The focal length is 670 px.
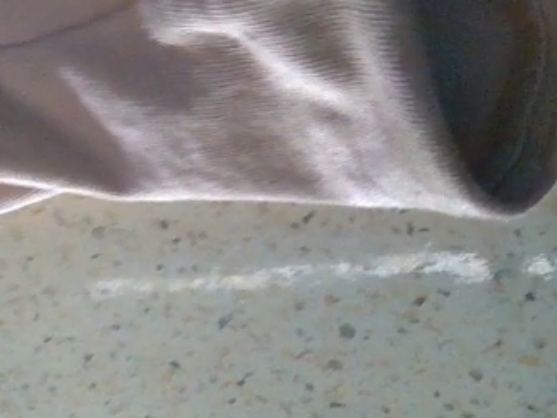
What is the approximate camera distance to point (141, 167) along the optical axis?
0.138 m

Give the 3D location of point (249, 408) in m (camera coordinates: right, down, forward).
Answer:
(-0.008, 0.050, 0.168)

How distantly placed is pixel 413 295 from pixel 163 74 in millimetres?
68

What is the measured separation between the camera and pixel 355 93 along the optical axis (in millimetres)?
118

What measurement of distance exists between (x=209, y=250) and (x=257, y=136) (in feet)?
0.110

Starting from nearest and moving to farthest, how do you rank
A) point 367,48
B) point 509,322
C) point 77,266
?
point 367,48 < point 509,322 < point 77,266

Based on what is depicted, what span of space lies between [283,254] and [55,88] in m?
0.060

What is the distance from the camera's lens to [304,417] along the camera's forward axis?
165mm

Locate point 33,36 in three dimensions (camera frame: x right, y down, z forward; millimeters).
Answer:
(-51, -36, 136)

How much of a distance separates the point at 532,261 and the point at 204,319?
0.072 m

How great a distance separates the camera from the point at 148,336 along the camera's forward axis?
6.55 inches

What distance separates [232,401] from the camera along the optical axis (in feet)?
0.553

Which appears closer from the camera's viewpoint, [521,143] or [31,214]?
[521,143]

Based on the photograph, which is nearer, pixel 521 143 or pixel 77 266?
pixel 521 143

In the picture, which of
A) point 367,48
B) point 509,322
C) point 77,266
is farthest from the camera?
point 77,266

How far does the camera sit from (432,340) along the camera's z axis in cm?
14.6

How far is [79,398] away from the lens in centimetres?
18.3

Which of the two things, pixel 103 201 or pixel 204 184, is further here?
pixel 103 201

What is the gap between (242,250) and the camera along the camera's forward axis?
0.488 feet

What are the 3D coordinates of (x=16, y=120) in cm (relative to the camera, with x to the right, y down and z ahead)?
(-5.7, -1.9, 14.1)

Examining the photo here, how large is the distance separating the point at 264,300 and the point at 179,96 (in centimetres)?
5.1

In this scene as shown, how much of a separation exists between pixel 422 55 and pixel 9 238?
0.109 meters

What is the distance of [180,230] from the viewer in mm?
150
